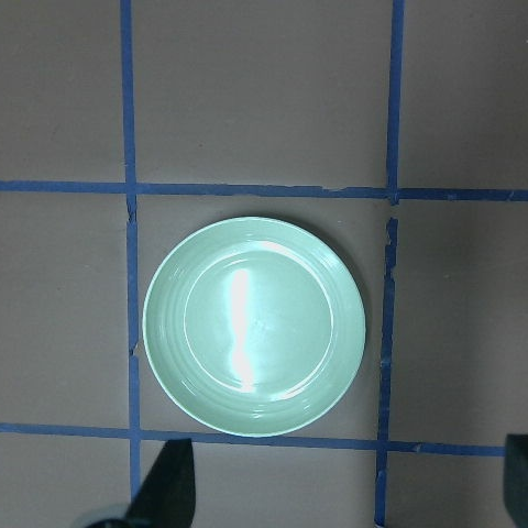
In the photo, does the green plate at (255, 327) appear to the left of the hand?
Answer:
yes
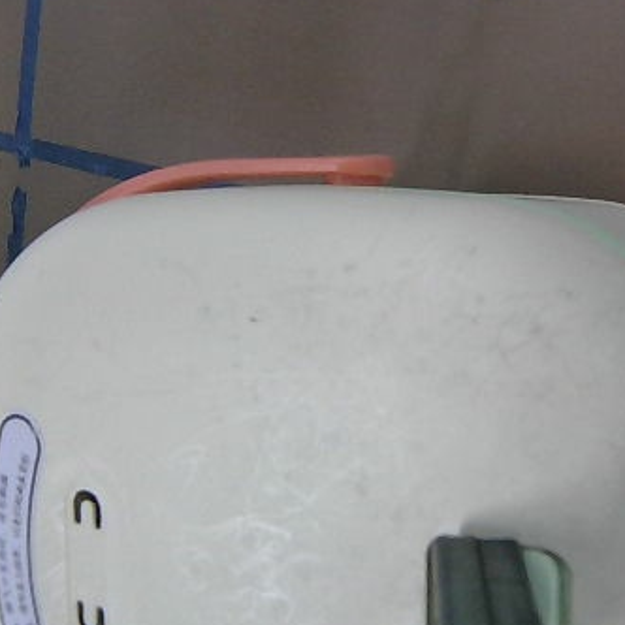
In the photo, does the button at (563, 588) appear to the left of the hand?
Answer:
no
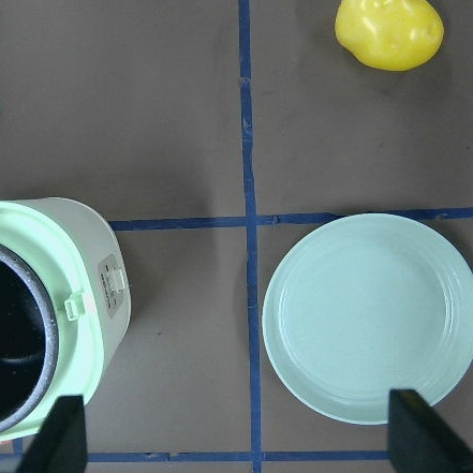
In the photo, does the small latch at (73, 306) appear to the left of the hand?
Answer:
yes
